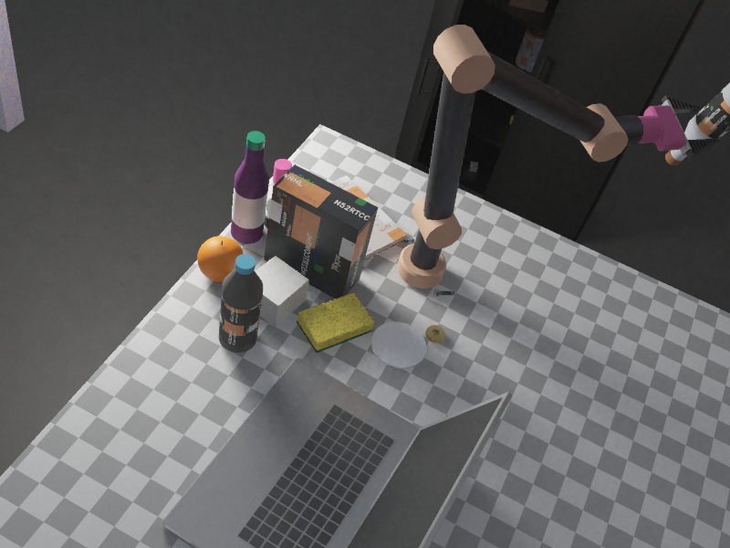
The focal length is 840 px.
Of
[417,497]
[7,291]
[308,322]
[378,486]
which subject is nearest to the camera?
[417,497]

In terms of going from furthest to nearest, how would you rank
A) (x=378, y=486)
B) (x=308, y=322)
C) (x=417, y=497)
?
(x=308, y=322) > (x=378, y=486) > (x=417, y=497)

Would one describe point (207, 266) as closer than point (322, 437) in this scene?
No

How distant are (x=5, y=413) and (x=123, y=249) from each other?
23.08 inches

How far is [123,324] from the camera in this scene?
2252mm

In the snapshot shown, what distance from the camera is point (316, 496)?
124.3 centimetres

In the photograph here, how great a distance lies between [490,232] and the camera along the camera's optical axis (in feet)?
5.53

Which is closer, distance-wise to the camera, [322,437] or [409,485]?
[409,485]

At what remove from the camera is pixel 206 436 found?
1289 mm

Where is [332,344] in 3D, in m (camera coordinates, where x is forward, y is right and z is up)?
(1.430, -0.055, -0.120)

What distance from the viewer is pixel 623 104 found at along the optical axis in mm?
2355

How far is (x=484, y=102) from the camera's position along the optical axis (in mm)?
2798

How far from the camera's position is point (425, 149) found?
2.92m

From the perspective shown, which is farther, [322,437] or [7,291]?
[7,291]

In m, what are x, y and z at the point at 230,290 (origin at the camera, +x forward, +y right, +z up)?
(1.294, -0.206, -0.026)

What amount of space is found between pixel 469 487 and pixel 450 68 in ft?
2.07

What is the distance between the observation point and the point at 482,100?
2.80 metres

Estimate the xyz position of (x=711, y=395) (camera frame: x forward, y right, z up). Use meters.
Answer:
(1.512, 0.620, -0.218)

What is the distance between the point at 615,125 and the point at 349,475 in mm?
710

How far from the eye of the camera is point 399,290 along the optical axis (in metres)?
1.54

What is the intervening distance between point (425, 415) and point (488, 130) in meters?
1.52

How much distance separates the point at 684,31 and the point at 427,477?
152.8 centimetres

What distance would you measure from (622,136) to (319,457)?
715 mm
